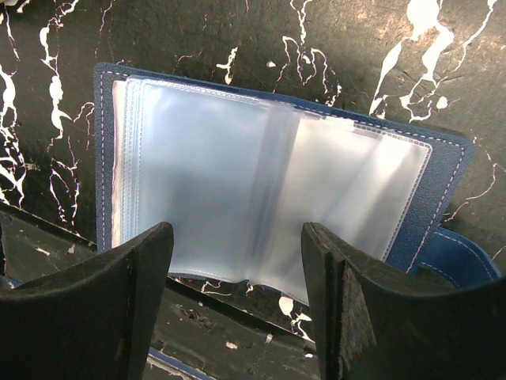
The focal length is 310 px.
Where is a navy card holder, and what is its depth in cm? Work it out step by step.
Pixel: (261, 198)
Endpoints: (95, 158), (456, 233)
Size in the image = √((456 - 95)² + (233 - 158)²) = 369 px
True size ≈ 16.5 cm
Depth = focal length · true size / size in the image = 310 · 16.5 / 369 = 13.9 cm
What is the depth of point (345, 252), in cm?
10.1
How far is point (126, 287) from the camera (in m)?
0.091
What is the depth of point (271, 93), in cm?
13.9
